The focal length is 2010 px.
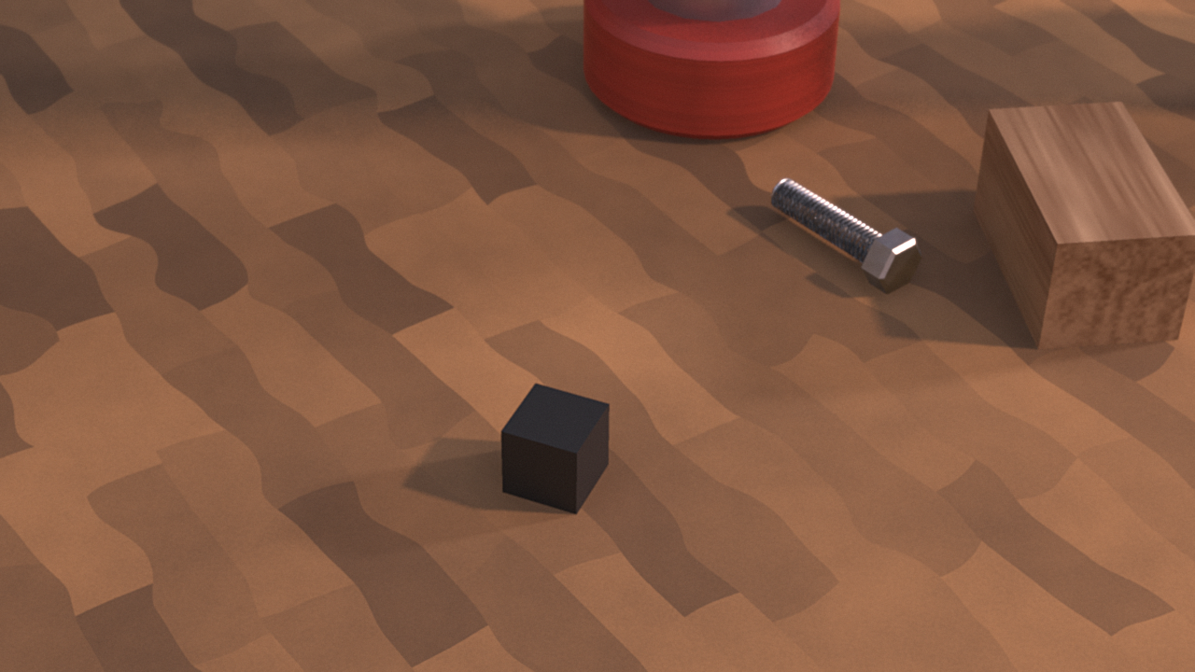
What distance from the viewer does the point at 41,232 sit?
594mm

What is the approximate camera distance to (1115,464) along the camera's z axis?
518 millimetres

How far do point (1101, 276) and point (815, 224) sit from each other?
87mm

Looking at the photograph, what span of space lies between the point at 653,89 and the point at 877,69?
8.9 centimetres

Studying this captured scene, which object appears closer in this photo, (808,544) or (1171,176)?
(808,544)

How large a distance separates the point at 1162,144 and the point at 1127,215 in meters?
0.105

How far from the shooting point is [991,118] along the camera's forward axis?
0.583 m

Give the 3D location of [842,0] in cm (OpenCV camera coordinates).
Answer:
(8.7, -11.9, 70.9)

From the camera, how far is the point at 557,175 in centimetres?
62.1

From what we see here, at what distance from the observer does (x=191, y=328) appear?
559 mm

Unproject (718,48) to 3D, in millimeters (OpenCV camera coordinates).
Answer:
(37, -88, 616)

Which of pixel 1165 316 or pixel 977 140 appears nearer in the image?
pixel 1165 316

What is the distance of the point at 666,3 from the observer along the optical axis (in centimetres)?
62.9

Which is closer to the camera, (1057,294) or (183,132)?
(1057,294)

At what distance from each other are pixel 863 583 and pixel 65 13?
370 mm

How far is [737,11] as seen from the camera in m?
0.625

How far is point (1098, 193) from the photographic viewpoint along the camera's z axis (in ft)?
1.809
